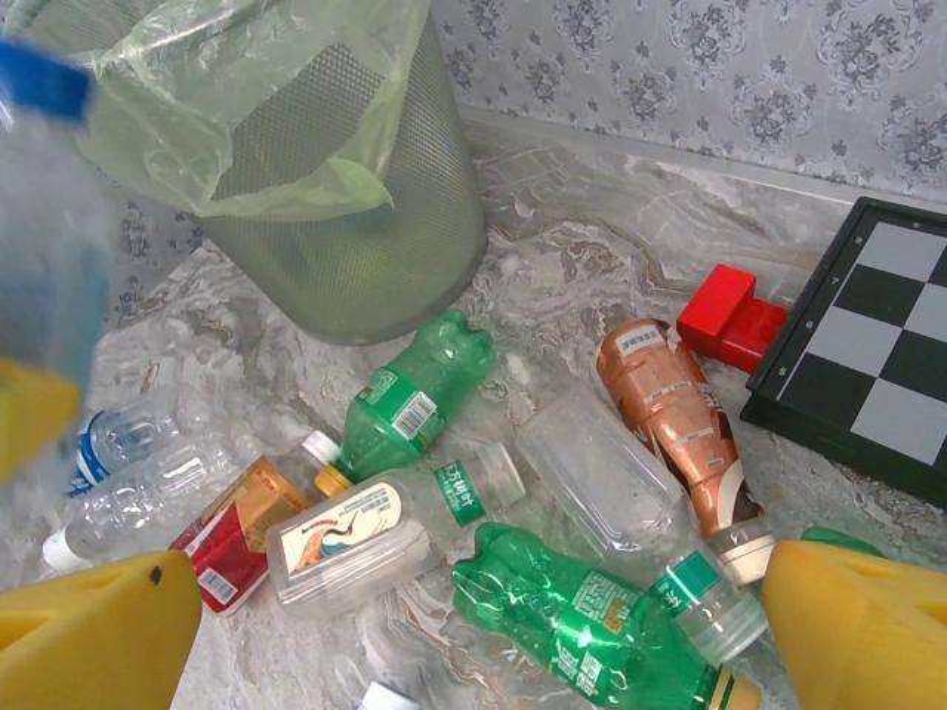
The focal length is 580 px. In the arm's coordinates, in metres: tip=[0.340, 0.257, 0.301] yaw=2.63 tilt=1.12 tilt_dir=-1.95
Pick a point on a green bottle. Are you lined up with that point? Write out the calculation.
Green bottle: at (577, 621)
Spot straight below the gripper: below the image
Offset right in the image ≈ -0.009 m
Offset up in the image ≈ 0.042 m
Image right, in the arm's axes = (cos(yaw), sin(yaw)) = (cos(2.63), sin(2.63)) = (-0.872, 0.490)
Image up, in the arm's axes = (-sin(yaw), cos(yaw)) = (-0.490, -0.872)
Move = offset right × image right + offset up × image up = -0.009 × (-0.872, 0.490) + 0.042 × (-0.490, -0.872) = (-0.013, -0.041) m
New position = tip + move = (0.340, 0.257) + (-0.013, -0.041) = (0.327, 0.216) m
Length of the move = √((-0.013)² + (-0.041)²) = 0.043 m
Lined up (within 0.02 m)? 0.043 ≥ 0.02, so no
